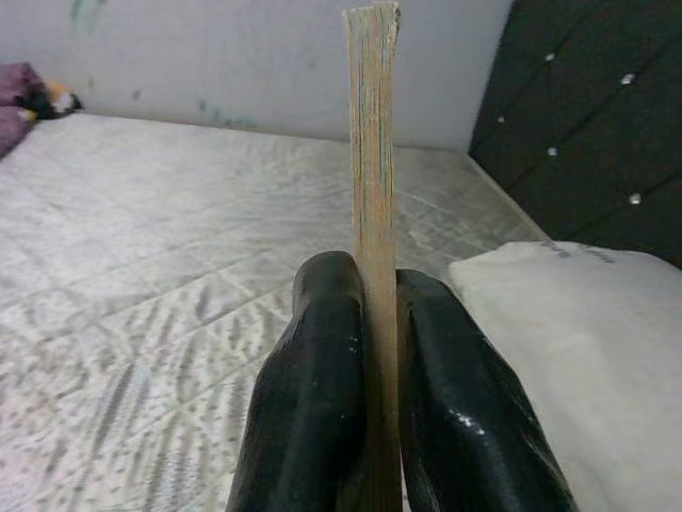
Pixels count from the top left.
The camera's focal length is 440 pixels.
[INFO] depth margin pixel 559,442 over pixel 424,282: 15.5 inches.
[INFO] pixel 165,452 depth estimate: 17.9 inches.
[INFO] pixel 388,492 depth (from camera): 3.0 inches.
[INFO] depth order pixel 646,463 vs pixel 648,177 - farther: Pixel 648,177.
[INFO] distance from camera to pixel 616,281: 23.1 inches.
